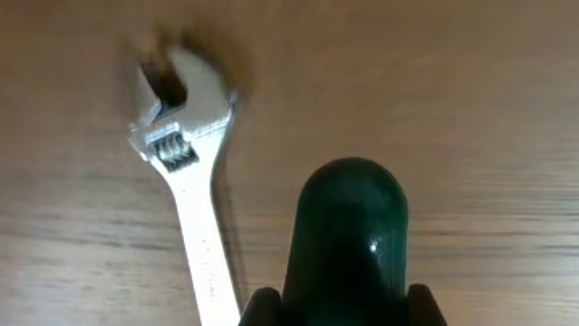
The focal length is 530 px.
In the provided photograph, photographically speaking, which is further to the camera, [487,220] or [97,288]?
[97,288]

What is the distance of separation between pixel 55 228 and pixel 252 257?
8.4 cm

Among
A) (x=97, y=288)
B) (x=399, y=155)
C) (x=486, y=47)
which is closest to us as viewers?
(x=486, y=47)

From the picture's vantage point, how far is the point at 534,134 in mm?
188

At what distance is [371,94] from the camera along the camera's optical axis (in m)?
0.191

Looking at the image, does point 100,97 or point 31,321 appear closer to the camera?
point 100,97

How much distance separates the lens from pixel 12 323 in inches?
10.42

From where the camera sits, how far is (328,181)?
8.0cm

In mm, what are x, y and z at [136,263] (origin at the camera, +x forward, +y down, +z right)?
(240, 43, -65)

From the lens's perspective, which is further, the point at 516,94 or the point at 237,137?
the point at 237,137

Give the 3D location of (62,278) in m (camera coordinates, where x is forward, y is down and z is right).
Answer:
(0.249, 0.051, -0.099)

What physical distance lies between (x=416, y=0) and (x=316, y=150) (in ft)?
0.222

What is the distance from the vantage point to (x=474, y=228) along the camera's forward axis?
0.685 feet

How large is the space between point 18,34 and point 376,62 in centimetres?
13.0

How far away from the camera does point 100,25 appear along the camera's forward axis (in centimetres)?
19.5

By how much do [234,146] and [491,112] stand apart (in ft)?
0.324

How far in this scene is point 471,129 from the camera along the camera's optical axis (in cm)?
19.1

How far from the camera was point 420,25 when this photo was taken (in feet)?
0.581

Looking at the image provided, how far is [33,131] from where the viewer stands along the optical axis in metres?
0.218

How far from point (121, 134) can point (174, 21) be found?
51mm

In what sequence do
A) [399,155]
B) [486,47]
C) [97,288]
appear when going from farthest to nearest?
[97,288], [399,155], [486,47]

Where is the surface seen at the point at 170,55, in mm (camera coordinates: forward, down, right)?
(196, -39, -43)

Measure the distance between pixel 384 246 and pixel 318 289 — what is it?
0.011m
